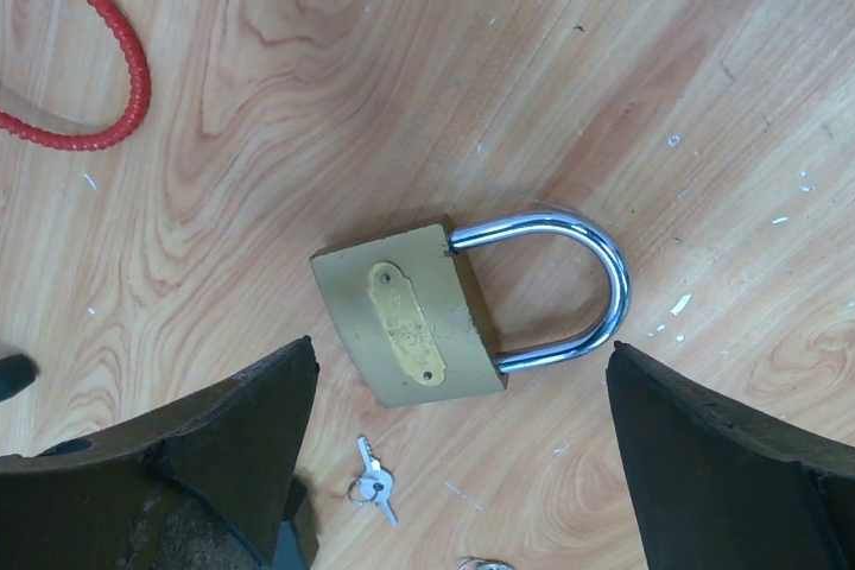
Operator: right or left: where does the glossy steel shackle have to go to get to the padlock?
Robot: Left
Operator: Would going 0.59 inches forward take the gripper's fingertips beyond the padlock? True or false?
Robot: False
